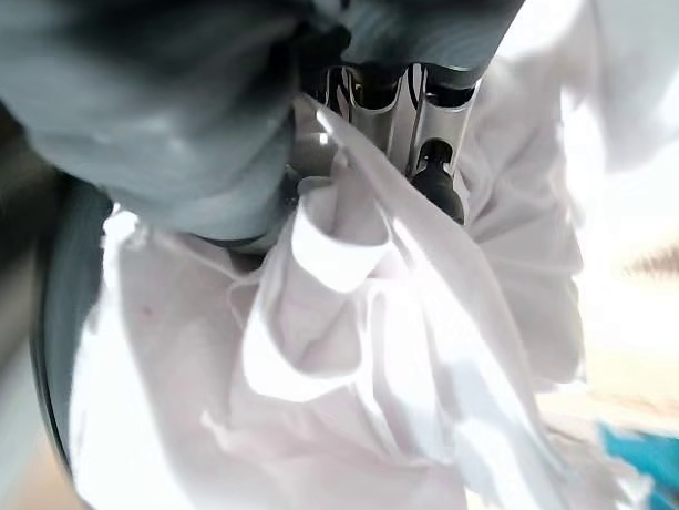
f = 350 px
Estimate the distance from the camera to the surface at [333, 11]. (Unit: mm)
Roughly 63 mm.
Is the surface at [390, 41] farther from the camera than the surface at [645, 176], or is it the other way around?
I'd go with the surface at [645, 176].
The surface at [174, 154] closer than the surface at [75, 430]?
yes
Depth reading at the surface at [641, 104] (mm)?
211 mm, roughly.
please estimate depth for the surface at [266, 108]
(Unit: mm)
Estimated at 65 mm.
